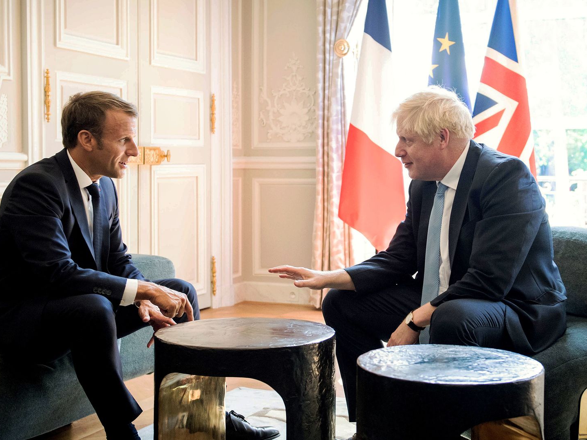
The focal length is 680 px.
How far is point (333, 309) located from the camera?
215cm

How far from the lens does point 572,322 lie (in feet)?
6.88

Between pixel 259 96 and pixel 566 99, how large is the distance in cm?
189

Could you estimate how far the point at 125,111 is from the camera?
214 centimetres

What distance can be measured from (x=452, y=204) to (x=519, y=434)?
0.73 m

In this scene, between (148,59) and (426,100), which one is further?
(148,59)

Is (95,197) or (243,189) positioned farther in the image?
(243,189)

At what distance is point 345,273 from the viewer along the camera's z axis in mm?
2148

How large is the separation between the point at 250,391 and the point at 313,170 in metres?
2.02

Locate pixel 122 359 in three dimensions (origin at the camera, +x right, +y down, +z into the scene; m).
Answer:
(-0.58, 0.47, 2.30)

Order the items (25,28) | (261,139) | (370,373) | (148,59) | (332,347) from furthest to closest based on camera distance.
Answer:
(261,139)
(148,59)
(25,28)
(332,347)
(370,373)

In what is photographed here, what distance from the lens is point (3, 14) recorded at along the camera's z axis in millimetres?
2880

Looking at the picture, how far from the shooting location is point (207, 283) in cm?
424

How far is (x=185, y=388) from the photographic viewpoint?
1.83 meters

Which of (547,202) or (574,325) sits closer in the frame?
(574,325)

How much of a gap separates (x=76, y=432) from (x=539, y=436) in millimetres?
1455

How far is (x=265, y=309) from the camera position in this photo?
4.31 m

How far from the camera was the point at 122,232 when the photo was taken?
11.9 feet

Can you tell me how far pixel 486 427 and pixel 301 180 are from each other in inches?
113

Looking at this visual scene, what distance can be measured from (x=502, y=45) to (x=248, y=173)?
5.81ft

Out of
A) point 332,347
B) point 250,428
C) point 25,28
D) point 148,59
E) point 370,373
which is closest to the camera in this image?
point 370,373

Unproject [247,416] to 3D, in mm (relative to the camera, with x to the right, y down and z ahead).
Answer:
(-157, 674, 2329)

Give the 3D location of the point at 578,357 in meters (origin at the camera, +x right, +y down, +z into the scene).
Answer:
(0.75, 0.36, 1.82)
